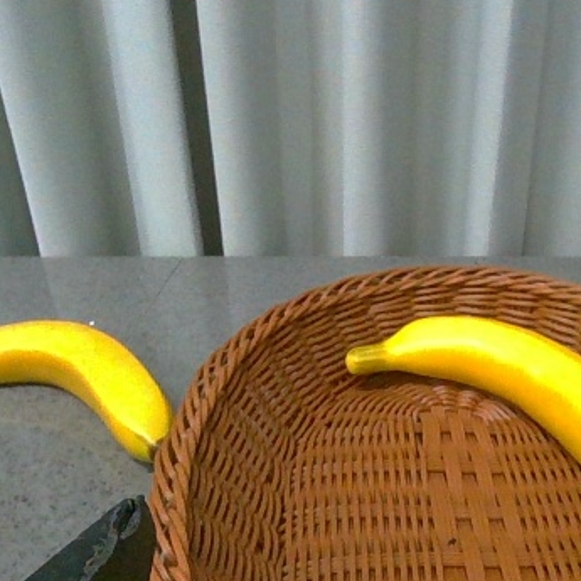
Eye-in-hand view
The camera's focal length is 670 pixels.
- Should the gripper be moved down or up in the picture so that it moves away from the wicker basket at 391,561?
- Up
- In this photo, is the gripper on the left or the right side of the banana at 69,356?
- Right
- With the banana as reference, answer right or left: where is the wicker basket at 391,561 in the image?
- Right
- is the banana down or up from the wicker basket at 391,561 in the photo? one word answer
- Up
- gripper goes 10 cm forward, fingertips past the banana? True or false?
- False
